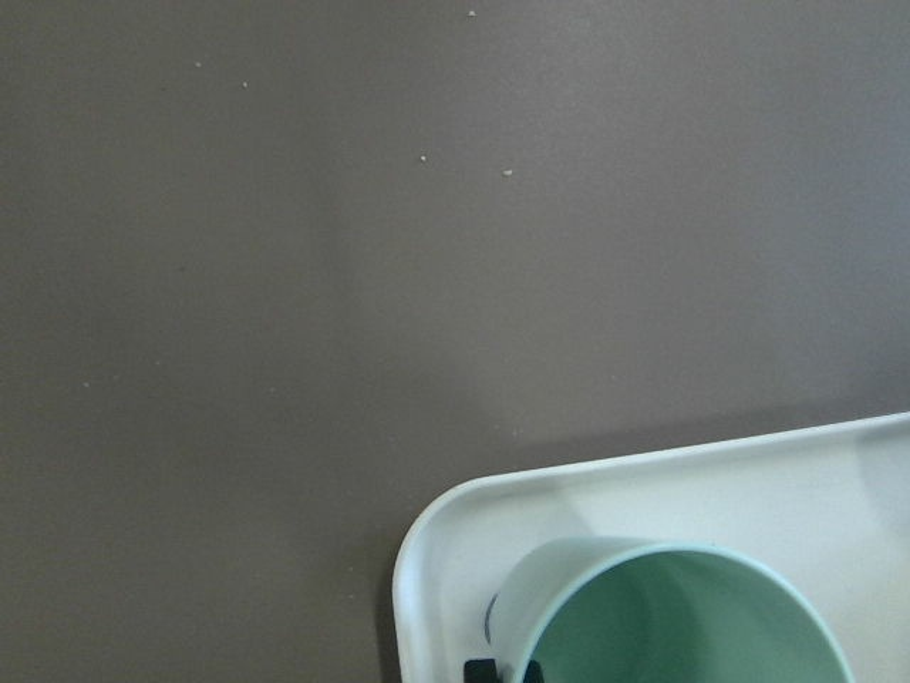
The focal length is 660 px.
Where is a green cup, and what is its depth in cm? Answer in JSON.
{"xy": [630, 611], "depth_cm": 21.8}
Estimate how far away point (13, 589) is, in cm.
20.5
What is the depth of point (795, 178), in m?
0.259
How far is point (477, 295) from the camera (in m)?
0.236
